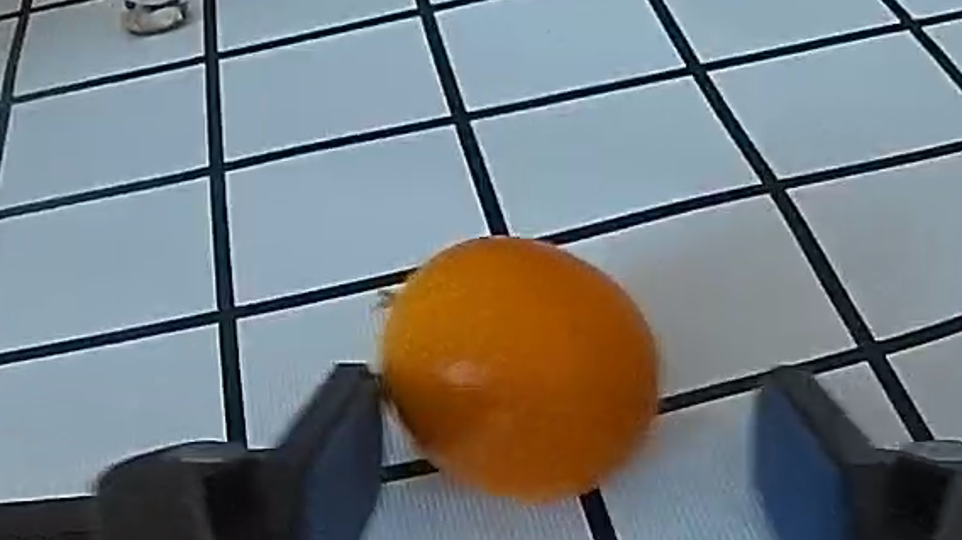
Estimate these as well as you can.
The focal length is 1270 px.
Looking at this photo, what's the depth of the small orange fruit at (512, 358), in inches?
5.9 inches

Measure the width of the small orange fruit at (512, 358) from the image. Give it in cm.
3.2 centimeters

